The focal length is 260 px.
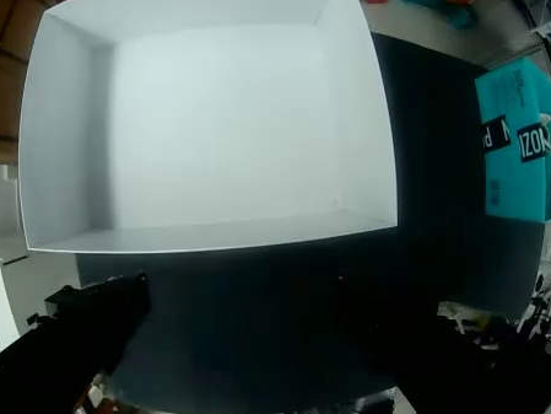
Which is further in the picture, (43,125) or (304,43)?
(304,43)

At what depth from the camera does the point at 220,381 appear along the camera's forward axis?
1.192 ft

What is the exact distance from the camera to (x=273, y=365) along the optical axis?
372mm

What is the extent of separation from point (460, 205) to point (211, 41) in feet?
1.671

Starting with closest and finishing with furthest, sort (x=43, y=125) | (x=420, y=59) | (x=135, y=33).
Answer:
(x=43, y=125) < (x=135, y=33) < (x=420, y=59)

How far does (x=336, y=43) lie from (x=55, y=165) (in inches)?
15.44

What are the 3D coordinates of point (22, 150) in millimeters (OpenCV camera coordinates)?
(-265, -55, 171)

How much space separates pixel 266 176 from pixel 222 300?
18.6 centimetres

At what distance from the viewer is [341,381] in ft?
1.299

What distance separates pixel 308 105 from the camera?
34.1 centimetres

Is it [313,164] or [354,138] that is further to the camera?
[313,164]

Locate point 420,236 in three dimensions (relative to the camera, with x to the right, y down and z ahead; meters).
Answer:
(0.245, 0.053, 0.387)

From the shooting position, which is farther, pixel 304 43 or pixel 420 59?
pixel 420 59

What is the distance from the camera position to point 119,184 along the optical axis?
0.314 m

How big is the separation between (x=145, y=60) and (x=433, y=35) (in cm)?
171.4

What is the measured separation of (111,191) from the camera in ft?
1.027

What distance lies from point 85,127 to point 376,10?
1536mm

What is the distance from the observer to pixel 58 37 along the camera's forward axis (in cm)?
19.1

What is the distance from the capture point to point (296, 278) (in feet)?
1.186

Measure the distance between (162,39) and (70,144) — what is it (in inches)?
8.11

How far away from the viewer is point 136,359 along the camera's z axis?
0.341m

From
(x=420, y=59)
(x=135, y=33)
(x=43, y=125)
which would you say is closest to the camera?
(x=43, y=125)

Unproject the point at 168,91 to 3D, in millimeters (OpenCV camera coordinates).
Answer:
(-146, -160, 312)
